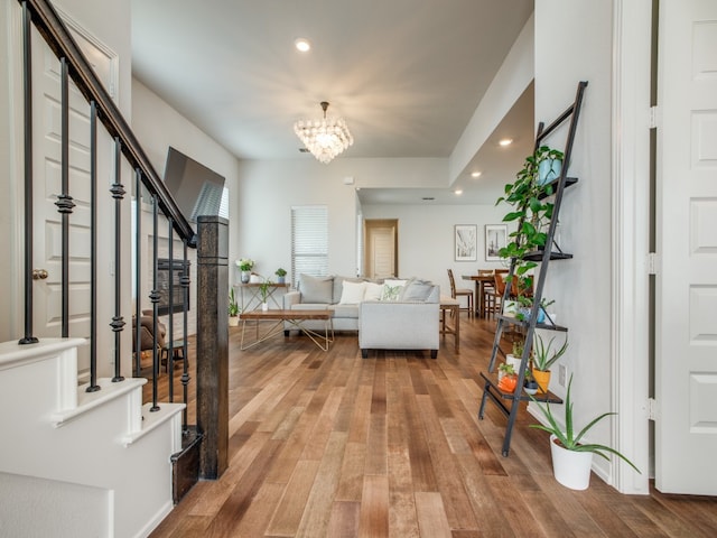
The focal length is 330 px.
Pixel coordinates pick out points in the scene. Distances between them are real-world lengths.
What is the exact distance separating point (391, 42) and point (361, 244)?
4.98 meters

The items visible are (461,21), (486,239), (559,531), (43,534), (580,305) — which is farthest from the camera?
(486,239)

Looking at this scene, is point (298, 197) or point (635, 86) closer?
point (635, 86)

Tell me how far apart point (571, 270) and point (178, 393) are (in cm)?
293

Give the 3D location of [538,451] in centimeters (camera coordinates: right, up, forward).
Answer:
(97, -98, 177)

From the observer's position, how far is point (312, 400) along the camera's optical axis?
2.45 meters

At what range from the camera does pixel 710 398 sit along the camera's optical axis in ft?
4.58

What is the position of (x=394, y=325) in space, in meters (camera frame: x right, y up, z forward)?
(0.41, -0.64, 3.69)

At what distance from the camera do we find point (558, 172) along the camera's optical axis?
1.81m

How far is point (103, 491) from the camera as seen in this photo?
41.3 inches

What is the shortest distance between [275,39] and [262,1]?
420mm

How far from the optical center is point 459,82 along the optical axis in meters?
3.74

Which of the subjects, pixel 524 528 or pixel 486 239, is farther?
pixel 486 239

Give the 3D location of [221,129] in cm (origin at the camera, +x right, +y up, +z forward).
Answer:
(-210, 214, 501)

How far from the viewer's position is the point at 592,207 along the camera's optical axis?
5.37 feet

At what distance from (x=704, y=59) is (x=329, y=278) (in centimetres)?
484

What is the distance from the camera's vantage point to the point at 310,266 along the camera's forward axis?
638 cm

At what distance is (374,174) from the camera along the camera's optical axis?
6.27 metres

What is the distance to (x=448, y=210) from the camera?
8.20 meters

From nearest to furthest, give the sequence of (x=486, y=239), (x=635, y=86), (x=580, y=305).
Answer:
(x=635, y=86), (x=580, y=305), (x=486, y=239)

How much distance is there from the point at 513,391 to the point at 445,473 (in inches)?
23.5

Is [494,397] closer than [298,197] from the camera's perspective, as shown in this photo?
Yes

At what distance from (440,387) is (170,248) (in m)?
2.30
